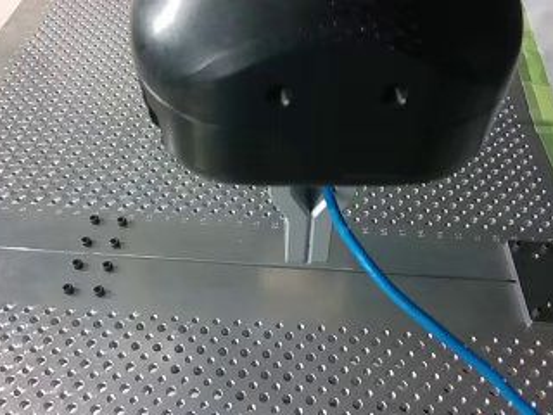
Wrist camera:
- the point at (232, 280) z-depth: 52.5 cm
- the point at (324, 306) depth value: 50.9 cm
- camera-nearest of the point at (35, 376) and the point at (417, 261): The point at (35, 376)
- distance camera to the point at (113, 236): 55.9 cm
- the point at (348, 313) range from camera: 50.5 cm
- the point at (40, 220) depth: 57.0 cm
